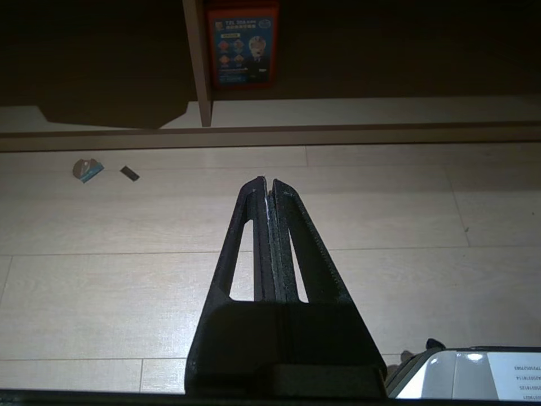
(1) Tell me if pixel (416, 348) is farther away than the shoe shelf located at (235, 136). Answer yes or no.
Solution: No.
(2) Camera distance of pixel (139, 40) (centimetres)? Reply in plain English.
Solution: From where the picture was taken, pixel (139, 40) is about 84.9 cm away.
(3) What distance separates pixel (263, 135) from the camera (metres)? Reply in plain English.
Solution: Relative to the camera, pixel (263, 135) sits at a depth of 0.800 m.
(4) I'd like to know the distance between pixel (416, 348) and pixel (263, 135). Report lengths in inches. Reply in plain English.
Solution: A straight line from pixel (416, 348) to pixel (263, 135) would be 20.0 in long.
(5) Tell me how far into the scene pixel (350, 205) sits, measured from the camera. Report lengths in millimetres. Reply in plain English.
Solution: From the lens, pixel (350, 205) is about 794 mm away.
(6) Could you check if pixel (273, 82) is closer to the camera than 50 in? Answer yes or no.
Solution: Yes.
